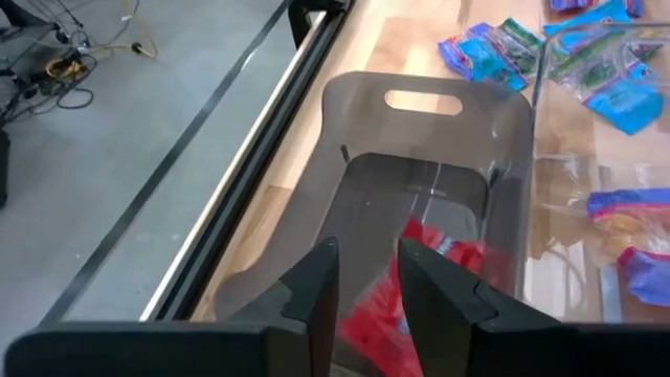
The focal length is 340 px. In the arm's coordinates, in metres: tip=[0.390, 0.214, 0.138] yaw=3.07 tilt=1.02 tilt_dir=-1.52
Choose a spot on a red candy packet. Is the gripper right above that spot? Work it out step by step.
Red candy packet: pixel (375, 330)
Where the gripper would land: (395, 344)
Gap right in the image: about -0.012 m
Gap up in the image: about 0.009 m
Image right, in the arm's axes = (cos(yaw), sin(yaw)) = (cos(3.07), sin(3.07)) = (-0.997, 0.072)
Image up, in the arm's axes = (-sin(yaw), cos(yaw)) = (-0.072, -0.997)
Move = gap right * image right + gap up * image up = -0.012 * (-0.997, 0.072) + 0.009 * (-0.072, -0.997) = (0.011, -0.010) m
New position = tip + move = (0.390, 0.214) + (0.011, -0.010) = (0.401, 0.204) m
Length of the move = sqrt(0.011^2 + (-0.010)^2) = 0.015 m
Lined up (within 0.02 m)? 0.015 < 0.02, so yes
